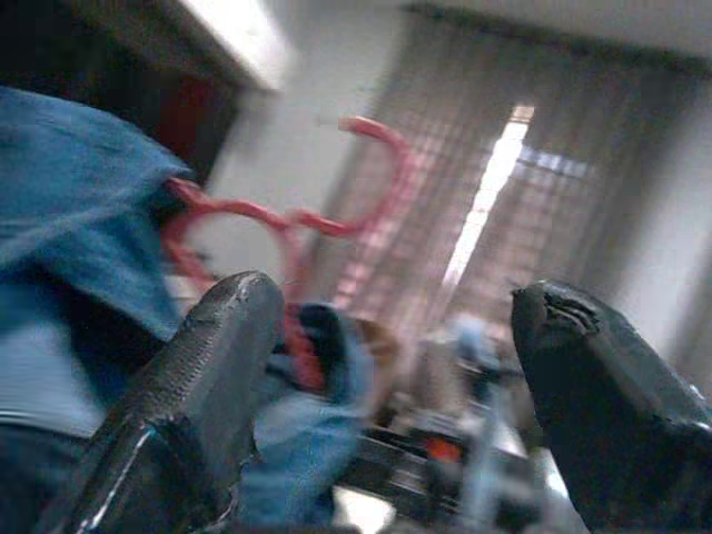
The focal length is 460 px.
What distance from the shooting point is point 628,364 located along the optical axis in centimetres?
6.8

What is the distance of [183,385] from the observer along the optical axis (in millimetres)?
62

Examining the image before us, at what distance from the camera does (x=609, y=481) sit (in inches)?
2.65

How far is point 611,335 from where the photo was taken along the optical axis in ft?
0.240

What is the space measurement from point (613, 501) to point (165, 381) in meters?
0.068

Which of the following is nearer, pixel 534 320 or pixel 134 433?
pixel 134 433

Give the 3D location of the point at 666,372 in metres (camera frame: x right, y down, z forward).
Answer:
(0.045, 0.016, 0.066)

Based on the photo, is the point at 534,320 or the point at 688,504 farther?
the point at 534,320

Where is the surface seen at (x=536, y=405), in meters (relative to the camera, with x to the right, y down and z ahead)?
(0.034, 0.026, 0.086)

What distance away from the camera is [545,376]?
0.276 ft

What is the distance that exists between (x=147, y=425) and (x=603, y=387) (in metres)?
0.065

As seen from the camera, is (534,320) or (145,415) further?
(534,320)

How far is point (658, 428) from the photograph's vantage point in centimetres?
6.0

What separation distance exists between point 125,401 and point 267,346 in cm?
3.4

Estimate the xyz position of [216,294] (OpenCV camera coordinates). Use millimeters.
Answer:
(-26, 5, 83)

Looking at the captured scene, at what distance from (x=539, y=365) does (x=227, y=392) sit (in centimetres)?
5.7

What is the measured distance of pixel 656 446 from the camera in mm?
61

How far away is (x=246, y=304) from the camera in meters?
0.084

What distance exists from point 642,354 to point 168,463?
70mm

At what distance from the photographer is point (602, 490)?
2.71 inches
